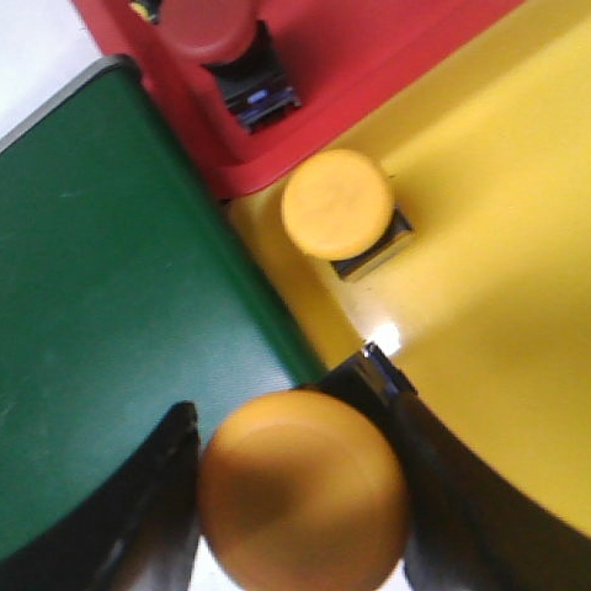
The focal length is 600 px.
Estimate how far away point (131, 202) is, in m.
0.23
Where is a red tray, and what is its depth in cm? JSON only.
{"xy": [350, 52], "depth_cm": 28.7}
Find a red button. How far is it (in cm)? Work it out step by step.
Pixel: (211, 31)
Opposite edges: (163, 32), (255, 32)
Size in the image = 255 - 163 = 92 px
Actual size ≈ 3.4 cm
Distance = focal length * actual size / size in the image = 600 * 3.4 / 92 = 22.2 cm
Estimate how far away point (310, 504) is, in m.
0.09
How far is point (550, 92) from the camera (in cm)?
26.6
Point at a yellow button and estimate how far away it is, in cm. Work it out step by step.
Pixel: (336, 206)
Opposite edges: (296, 245), (375, 165)
Size in the image = sqrt((375 - 296)^2 + (245 - 165)^2) = 112 px
Actual size ≈ 3.8 cm
Distance = focal length * actual size / size in the image = 600 * 3.8 / 112 = 20.4 cm
